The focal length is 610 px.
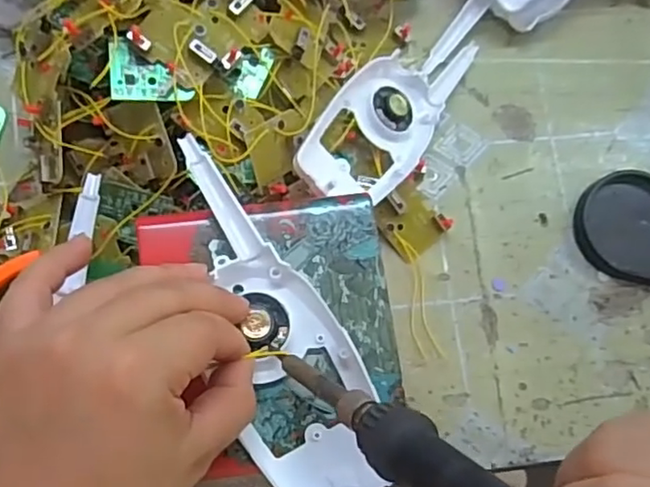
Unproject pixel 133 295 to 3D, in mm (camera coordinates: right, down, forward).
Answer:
(-65, 19, 203)

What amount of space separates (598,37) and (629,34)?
23mm

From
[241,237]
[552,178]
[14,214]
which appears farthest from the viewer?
[552,178]

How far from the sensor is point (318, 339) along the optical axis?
262 mm

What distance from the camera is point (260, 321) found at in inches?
9.88

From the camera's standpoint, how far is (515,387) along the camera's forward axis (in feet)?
1.192

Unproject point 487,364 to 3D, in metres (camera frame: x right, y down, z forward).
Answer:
(0.095, 0.075, 0.366)

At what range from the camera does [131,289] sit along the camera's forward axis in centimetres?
20.8

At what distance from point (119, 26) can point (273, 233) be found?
0.135 meters

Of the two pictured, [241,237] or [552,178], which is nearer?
[241,237]

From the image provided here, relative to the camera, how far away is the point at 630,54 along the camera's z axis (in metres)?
0.453

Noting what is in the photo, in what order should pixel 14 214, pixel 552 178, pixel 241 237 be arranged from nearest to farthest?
pixel 241 237 → pixel 14 214 → pixel 552 178

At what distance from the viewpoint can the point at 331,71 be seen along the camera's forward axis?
38.2cm

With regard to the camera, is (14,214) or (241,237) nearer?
(241,237)

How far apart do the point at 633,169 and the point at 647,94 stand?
0.058m

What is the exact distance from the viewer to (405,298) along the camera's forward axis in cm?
37.2

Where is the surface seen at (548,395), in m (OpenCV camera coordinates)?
(0.131, 0.093, 0.364)

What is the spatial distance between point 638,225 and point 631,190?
2.3 cm

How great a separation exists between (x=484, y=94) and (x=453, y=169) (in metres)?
0.055

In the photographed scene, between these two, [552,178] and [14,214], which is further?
[552,178]

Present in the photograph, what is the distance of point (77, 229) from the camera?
11.46 inches

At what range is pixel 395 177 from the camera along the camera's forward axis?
371 millimetres

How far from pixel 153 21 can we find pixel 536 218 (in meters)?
0.250
